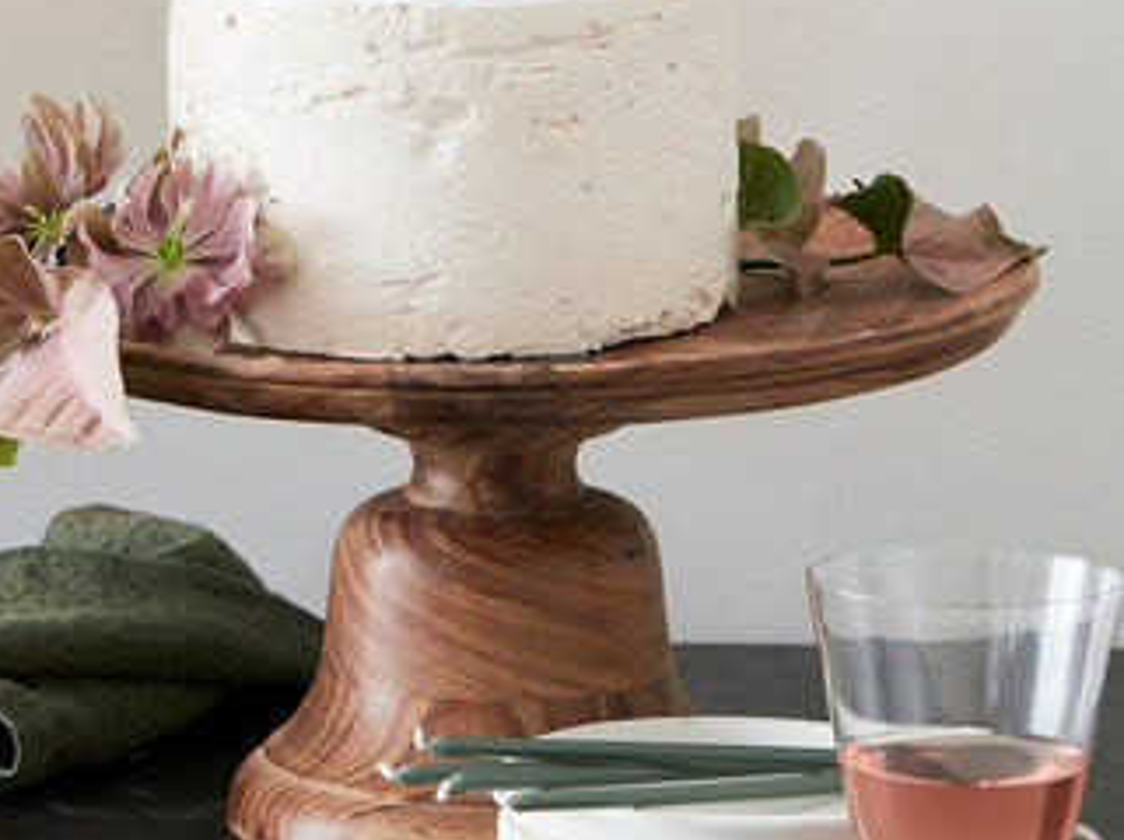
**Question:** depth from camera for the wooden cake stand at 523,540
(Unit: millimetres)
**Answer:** 1325 mm

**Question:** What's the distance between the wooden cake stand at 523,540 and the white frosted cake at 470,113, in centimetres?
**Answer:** 13 cm

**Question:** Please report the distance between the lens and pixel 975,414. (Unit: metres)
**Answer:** 1.62 m

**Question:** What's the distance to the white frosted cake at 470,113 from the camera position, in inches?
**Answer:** 50 in

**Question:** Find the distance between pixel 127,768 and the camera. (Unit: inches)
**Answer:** 56 in

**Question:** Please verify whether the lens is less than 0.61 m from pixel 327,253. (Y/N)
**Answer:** N

